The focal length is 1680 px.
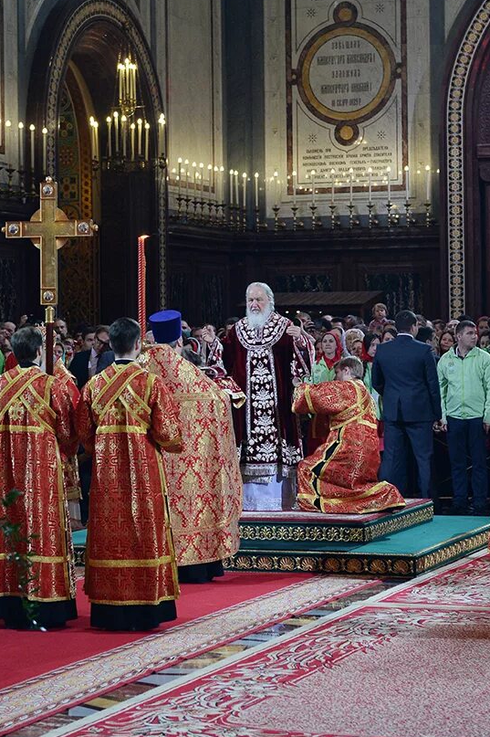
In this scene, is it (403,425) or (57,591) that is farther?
(403,425)

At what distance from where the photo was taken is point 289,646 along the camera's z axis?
8.09 m

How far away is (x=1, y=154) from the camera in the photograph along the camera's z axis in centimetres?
1663

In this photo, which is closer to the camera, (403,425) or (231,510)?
(231,510)

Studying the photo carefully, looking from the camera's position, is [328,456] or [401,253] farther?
[401,253]

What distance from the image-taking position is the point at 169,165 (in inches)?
828

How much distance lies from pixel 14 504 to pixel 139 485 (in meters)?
0.64

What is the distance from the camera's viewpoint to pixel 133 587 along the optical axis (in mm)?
8492

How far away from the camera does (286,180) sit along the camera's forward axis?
2291cm

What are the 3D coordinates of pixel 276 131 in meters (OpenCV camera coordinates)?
(0.43, -3.25, 22.95)

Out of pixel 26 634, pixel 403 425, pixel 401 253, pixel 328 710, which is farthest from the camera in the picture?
pixel 401 253

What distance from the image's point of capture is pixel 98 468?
8646 millimetres

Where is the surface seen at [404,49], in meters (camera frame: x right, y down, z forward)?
(2.14, -4.26, 22.41)

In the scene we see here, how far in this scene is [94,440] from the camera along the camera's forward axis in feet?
28.6

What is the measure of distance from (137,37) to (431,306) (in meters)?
5.55

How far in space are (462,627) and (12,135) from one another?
969 centimetres

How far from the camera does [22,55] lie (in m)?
17.1

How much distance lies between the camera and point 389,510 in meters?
11.5

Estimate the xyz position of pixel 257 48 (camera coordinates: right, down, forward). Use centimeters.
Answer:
(18, -439, 2300)

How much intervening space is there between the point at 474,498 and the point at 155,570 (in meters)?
5.64

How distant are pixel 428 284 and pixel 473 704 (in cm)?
1572

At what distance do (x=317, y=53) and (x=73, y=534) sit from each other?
41.4 ft

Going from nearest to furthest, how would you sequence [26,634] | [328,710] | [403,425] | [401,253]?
[328,710]
[26,634]
[403,425]
[401,253]
